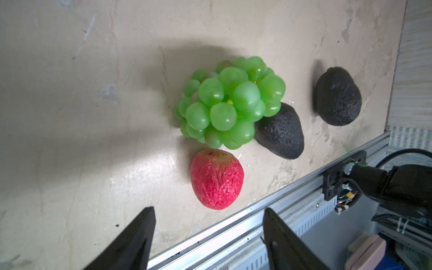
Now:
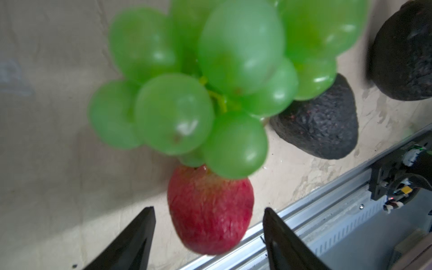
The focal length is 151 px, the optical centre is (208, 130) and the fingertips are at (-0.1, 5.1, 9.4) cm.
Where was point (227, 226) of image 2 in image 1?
[228, 189]
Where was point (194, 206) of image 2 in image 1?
[212, 174]
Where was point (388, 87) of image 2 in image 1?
[324, 116]
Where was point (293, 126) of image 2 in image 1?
[266, 134]
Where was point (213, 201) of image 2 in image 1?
[222, 171]
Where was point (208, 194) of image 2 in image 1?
[220, 166]
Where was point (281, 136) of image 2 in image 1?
[259, 142]
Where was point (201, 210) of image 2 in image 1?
[214, 176]
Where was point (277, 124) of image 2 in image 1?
[257, 133]
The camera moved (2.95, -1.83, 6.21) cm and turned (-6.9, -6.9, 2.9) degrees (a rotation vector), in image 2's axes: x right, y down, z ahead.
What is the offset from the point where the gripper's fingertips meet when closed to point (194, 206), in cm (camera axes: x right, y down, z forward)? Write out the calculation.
Same point in image 1: (212, 174)
Lens distortion: small
Without the rotation = (212, 174) rotated by (6.9, 6.9, -2.9) degrees = (232, 155)
Parallax in y = 155 - 206 = -51 px
Pixels from centre = 155 - 130 = 25 px
Depth = (focal length * move down - pixels from centre * move ahead) / parallax = (151 * (-1.83) - 25 * 6.21) / (-51) = (-276.33 - 155.25) / (-51) = -431.58 / (-51) = 8.5 cm
Right of the camera: about -0.7 cm
Down from the camera: about 4.0 cm
Offset = (right, down, depth) - fingertips = (-0.7, 4.0, 8.5) - (-0.1, 5.1, 9.4) = (-0.6, -1.1, -0.9) cm
Would closing now pinch that exact spot? maybe
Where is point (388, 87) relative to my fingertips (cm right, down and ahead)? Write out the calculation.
Same point in image 1: (324, 116)
Lens distortion: small
Without the rotation = (324, 116) rotated by (6.9, 6.9, -2.9) degrees = (358, 87)
Parallax in x = 358 - 388 = -30 px
Pixels from centre = 358 - 208 = 150 px
Depth = (focal length * move right - pixels from centre * move ahead) / parallax = (151 * 2.95 - 150 * 6.21) / (-30) = (445.45 - 931.5) / (-30) = -486.05 / (-30) = 16.2 cm
Right of the camera: about 19.3 cm
Down from the camera: about -4.3 cm
Offset = (right, down, depth) - fingertips = (19.3, -4.3, 16.2) - (-0.1, 5.1, 9.4) = (19.4, -9.4, 6.8) cm
Would closing now pinch that exact spot? no
